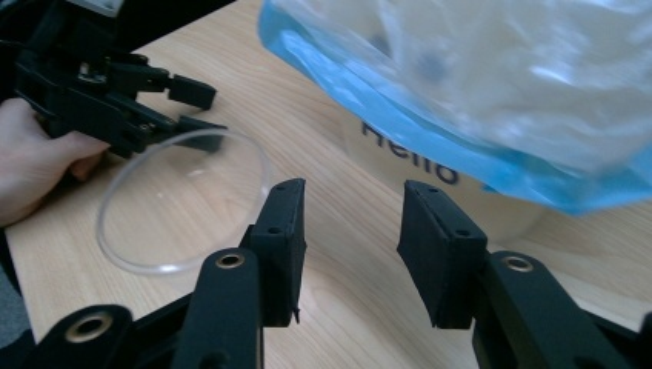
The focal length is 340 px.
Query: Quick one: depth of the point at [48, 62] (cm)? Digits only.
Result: 21.4
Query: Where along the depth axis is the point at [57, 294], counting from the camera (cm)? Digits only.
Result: 21.9
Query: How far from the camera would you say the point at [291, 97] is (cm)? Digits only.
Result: 32.2
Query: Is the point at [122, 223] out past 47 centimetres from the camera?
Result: No
